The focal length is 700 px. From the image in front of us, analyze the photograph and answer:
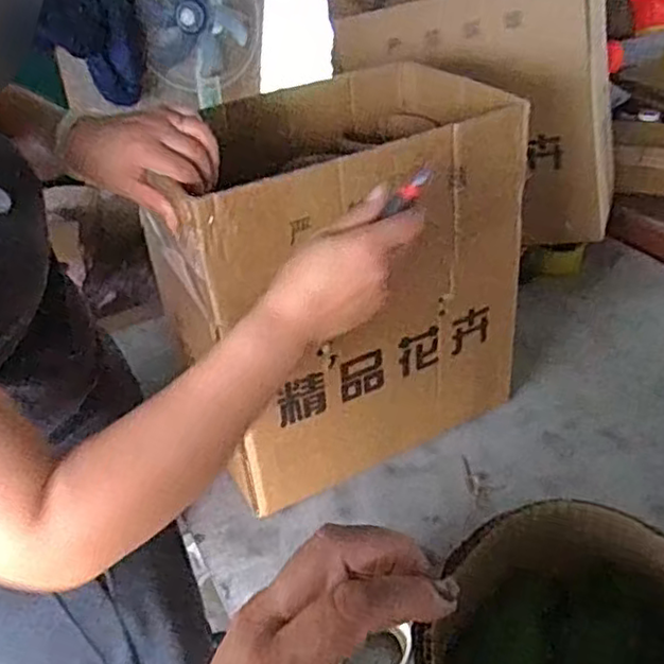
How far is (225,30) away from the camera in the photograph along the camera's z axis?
204.3 cm

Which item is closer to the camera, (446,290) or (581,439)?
(446,290)

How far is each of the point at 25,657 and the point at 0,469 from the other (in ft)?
1.224

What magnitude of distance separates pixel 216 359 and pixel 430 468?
0.472 meters

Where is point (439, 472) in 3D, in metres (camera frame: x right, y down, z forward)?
(0.139, 0.182, 0.900)

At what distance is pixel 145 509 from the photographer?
505mm

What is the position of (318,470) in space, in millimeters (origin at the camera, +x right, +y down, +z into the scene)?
(-17, 172, 866)

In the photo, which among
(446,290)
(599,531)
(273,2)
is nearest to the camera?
(599,531)

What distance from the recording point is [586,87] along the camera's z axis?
1.007 m

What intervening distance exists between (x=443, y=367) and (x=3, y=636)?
566mm

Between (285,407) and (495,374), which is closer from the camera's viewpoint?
(285,407)

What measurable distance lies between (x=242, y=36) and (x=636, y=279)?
139.2cm

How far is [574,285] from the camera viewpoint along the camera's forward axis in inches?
47.02

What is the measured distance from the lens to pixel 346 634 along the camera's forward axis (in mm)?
255

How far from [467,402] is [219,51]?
1580mm

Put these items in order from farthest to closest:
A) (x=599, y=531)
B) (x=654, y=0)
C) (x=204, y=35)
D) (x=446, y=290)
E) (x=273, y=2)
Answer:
(x=273, y=2) → (x=204, y=35) → (x=654, y=0) → (x=446, y=290) → (x=599, y=531)

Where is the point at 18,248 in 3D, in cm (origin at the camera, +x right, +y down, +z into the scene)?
(-25.8, -6.8, 57.2)

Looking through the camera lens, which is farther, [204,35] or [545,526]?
[204,35]

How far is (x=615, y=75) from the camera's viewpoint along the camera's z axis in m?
1.461

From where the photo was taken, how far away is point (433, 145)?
0.699 m

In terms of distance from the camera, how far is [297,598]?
0.280 metres

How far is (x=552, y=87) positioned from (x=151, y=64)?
1.451 m

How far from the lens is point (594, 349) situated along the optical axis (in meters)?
1.055
